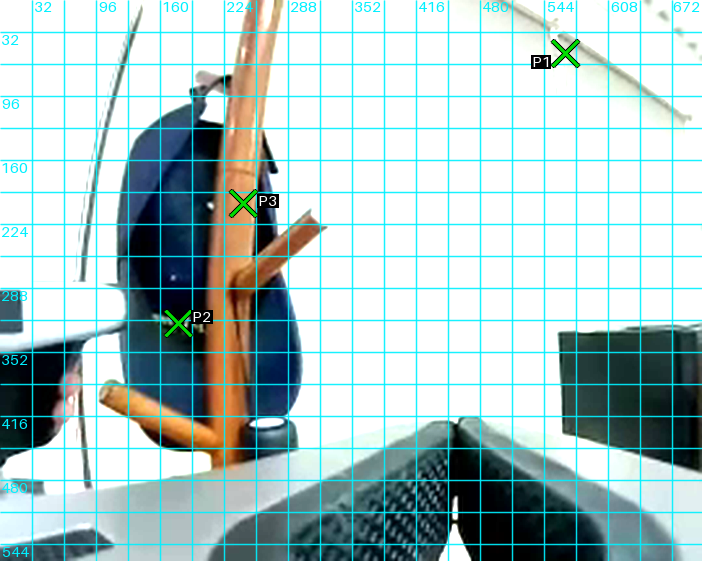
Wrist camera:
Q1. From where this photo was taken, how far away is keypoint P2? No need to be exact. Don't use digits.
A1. thirty-three centimetres

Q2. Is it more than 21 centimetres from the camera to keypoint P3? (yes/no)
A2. yes

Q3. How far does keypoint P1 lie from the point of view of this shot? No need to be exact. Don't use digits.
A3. one hundred sixty-seven centimetres

